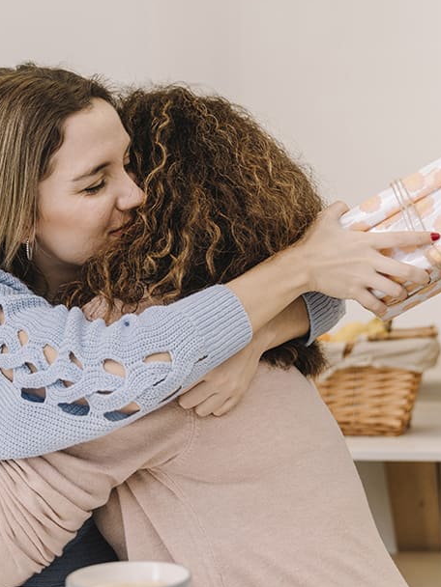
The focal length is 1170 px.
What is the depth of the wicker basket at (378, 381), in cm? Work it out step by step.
Opposite edges: (322, 348), (440, 348)
Actual size ≈ 21.7 cm
Size in pixels = 440 - 322 = 118 px
Distance = focal length × actual size / size in pixels = 1170 × 21.7 / 118 = 215.2 cm
